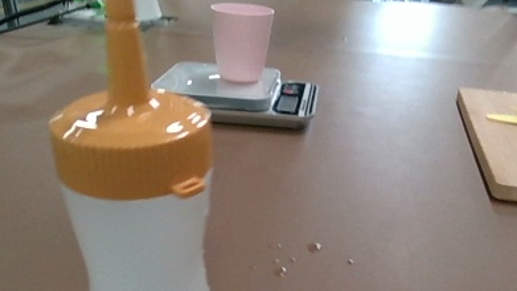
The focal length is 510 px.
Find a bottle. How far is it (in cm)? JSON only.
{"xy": [132, 144], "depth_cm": 15.0}
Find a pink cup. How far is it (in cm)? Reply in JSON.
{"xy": [241, 24], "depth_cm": 58.5}
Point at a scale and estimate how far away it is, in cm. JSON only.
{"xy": [270, 101], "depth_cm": 61.0}
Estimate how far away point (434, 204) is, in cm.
46.2
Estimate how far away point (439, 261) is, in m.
0.39
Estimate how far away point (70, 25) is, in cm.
107.6
